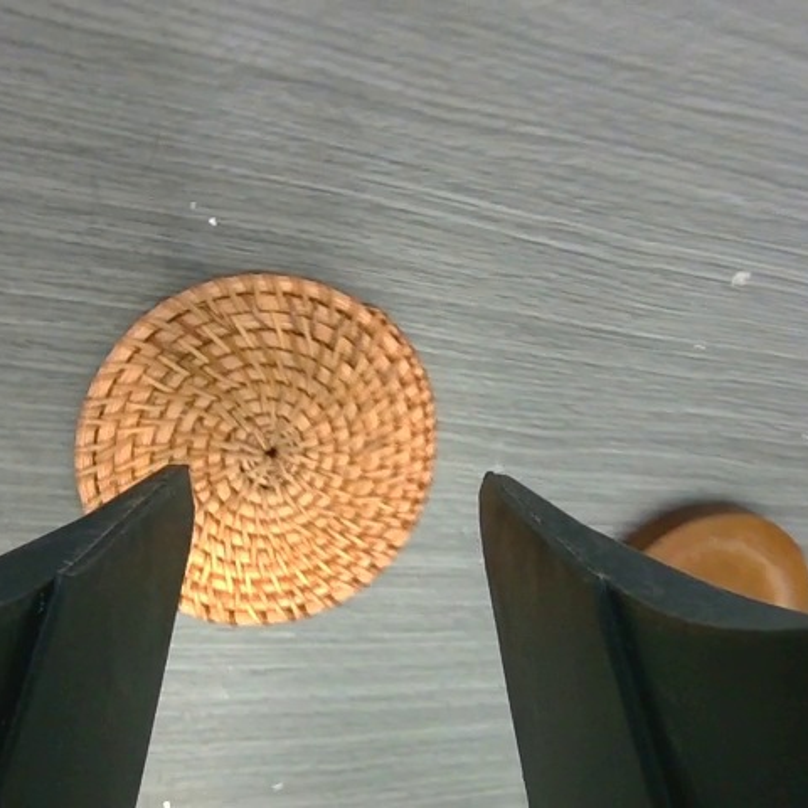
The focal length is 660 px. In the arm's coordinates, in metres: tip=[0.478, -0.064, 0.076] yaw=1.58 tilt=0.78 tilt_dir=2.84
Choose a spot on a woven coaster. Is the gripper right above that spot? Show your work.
Woven coaster: pixel (273, 386)
Spot straight below the gripper: (288, 439)
Gap right in the picture: about -0.005 m
Gap up in the picture: about 0.016 m
Picture right, in the arm's axes = (cos(yaw), sin(yaw)) = (cos(1.58), sin(1.58)) = (-0.009, 1.000)
Picture up, in the arm's axes = (-sin(yaw), cos(yaw)) = (-1.000, -0.009)
Move = gap right * picture right + gap up * picture up = -0.005 * (-0.009, 1.000) + 0.016 * (-1.000, -0.009) = (-0.016, -0.005) m
Target = tip + move = (0.478, -0.064) + (-0.016, -0.005) = (0.462, -0.069) m
Length of the move = sqrt((-0.016)^2 + (-0.005)^2) = 0.017 m
Lined up (within 0.02 m)? 0.017 < 0.02, so yes
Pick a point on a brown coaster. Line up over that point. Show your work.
Brown coaster: pixel (741, 554)
Spot straight below the gripper: (288, 439)
Gap right in the picture: about 0.174 m
Gap up in the picture: about -0.053 m
Picture right, in the arm's axes = (cos(yaw), sin(yaw)) = (cos(1.58), sin(1.58)) = (-0.009, 1.000)
Picture up, in the arm's axes = (-sin(yaw), cos(yaw)) = (-1.000, -0.009)
Move = gap right * picture right + gap up * picture up = 0.174 * (-0.009, 1.000) + (-0.053) * (-1.000, -0.009) = (0.051, 0.174) m
Target = tip + move = (0.478, -0.064) + (0.051, 0.174) = (0.529, 0.110) m
Length of the move = sqrt(0.051^2 + 0.174^2) = 0.181 m
Already lined up (within 0.02 m)? 0.181 >= 0.02, so no
